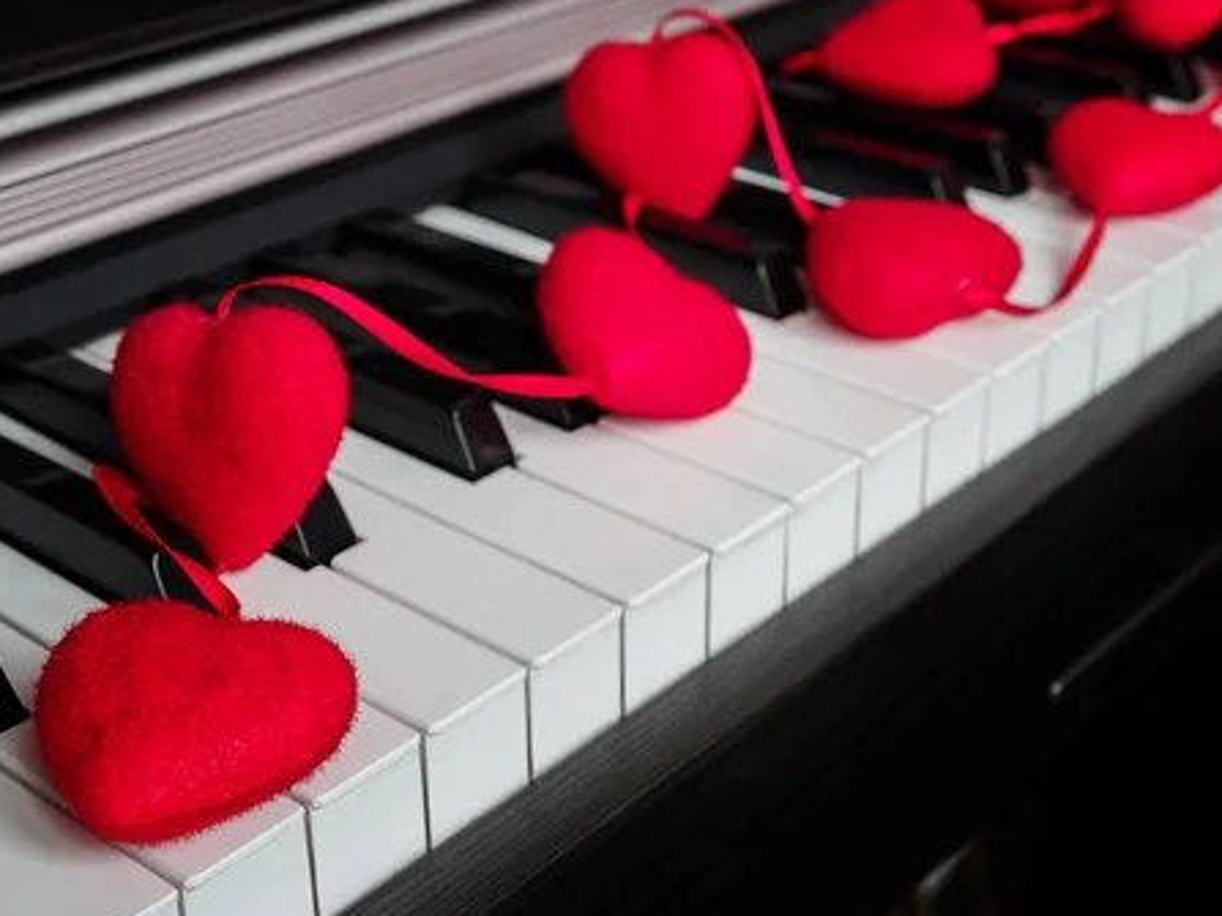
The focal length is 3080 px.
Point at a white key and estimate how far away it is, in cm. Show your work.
Position in the image: (550, 545)
Edges: (107, 337), (703, 627)
Size in the image = √((703 − 107)² + (627 − 337)²) = 663 px
Real size ≈ 10.8 cm
Distance = focal length × real size ÷ size in the image = 3080 × 10.8 ÷ 663 = 50.2 cm
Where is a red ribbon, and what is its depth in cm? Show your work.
Position in the image: (414, 343)
Edges: (244, 283), (589, 395)
Size in the image = √((589 − 244)² + (395 − 283)²) = 363 px
Real size ≈ 6.3 cm
Distance = focal length × real size ÷ size in the image = 3080 × 6.3 ÷ 363 = 53.5 cm
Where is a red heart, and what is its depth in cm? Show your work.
Position in the image: (187, 717)
Edges: (39, 739), (356, 690)
Size in the image = √((356 − 39)² + (739 − 690)²) = 321 px
Real size ≈ 4.6 cm
Distance = focal length × real size ÷ size in the image = 3080 × 4.6 ÷ 321 = 44.1 cm
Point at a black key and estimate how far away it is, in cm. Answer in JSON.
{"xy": [94, 436], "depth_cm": 52.6}
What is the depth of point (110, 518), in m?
0.494
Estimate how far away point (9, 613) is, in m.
0.479
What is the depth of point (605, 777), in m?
0.488
